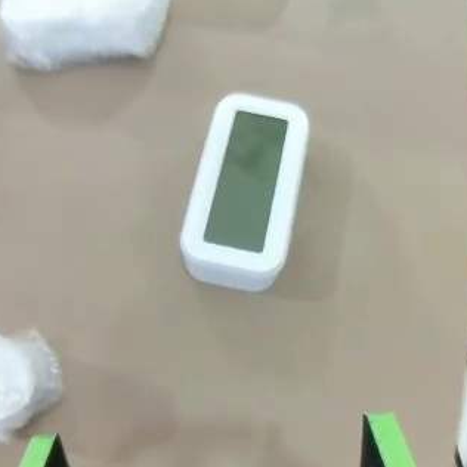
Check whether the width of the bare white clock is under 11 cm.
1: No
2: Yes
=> 2
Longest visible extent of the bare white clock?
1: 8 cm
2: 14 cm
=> 2
